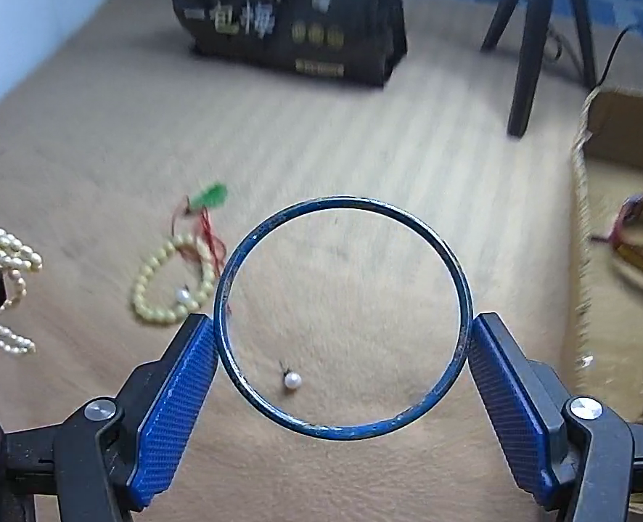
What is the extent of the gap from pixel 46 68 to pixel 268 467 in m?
0.558

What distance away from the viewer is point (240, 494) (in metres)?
0.197

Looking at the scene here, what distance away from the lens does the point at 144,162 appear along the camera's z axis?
338mm

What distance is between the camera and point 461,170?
0.296 meters

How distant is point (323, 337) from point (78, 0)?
2.002 ft

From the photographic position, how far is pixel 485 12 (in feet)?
1.407

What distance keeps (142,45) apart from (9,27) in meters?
0.208

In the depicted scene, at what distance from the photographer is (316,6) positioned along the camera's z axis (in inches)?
12.82

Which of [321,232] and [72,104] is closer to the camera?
[321,232]

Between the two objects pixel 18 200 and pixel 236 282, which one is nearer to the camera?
pixel 236 282

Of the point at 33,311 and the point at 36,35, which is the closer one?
the point at 33,311

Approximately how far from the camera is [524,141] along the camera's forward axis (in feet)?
1.010

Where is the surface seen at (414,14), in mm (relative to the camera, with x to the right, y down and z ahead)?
(102, -271, 434)

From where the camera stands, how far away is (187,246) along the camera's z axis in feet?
0.937

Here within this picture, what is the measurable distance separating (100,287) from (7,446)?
8.93 inches

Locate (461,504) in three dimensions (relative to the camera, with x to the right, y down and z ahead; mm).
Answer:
(63, 117, 181)

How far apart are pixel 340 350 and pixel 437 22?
374 mm

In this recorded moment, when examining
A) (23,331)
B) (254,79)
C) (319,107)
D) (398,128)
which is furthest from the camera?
(254,79)

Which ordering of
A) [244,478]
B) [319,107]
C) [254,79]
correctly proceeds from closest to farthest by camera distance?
[244,478] < [319,107] < [254,79]

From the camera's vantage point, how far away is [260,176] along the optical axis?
0.314 metres

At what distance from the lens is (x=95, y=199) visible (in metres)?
0.322

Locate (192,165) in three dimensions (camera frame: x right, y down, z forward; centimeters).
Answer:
(-10.0, -7.1, 32.9)

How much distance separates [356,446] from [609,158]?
0.862 feet
